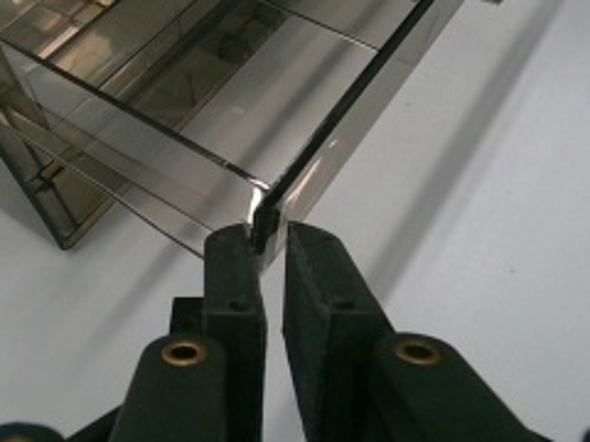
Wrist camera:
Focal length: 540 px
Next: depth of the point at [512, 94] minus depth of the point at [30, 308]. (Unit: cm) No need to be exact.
Something like 6 centimetres.
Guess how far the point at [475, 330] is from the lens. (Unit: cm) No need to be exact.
Looks like 18 centimetres.
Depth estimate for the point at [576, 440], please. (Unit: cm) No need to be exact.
Its depth is about 16 centimetres.
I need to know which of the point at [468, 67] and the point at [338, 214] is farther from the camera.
The point at [468, 67].
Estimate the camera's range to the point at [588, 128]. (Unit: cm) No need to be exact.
I'd estimate 23 centimetres.
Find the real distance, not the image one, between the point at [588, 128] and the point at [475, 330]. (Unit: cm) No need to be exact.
About 10 centimetres apart.
